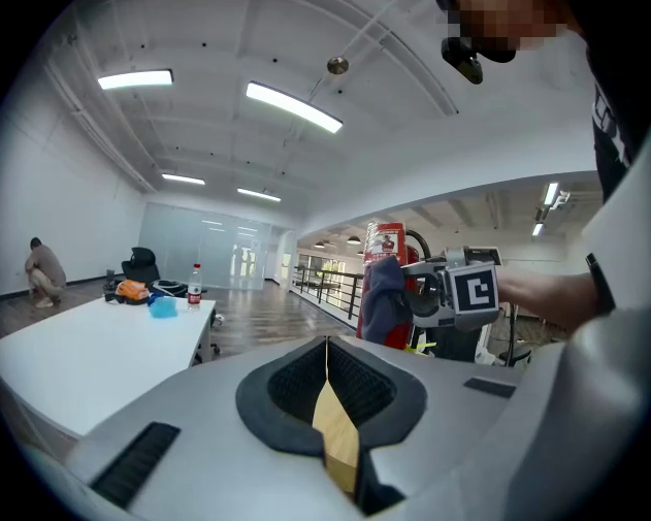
For this image, determine the depth of the extinguisher at (x=385, y=242). 0.35 meters
What's the straight distance from the extinguisher at (x=385, y=242) over to the spot at (x=294, y=199)? 5.86 meters
For my depth test, please say which of the spot at (x=202, y=139) and the spot at (x=295, y=336) is the farther object. The spot at (x=202, y=139)
